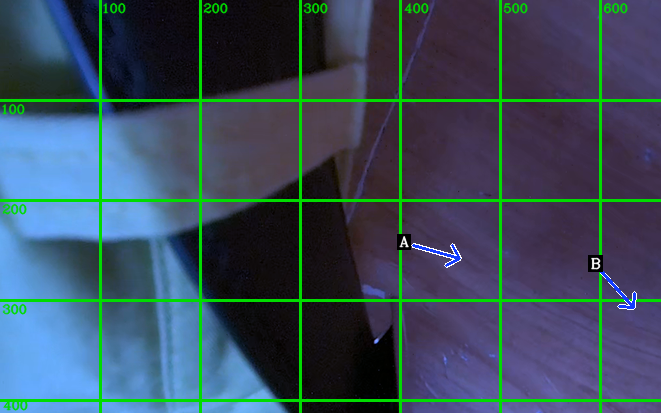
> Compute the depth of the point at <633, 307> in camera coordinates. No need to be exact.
around 6 inches
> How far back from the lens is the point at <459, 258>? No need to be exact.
around 6 inches
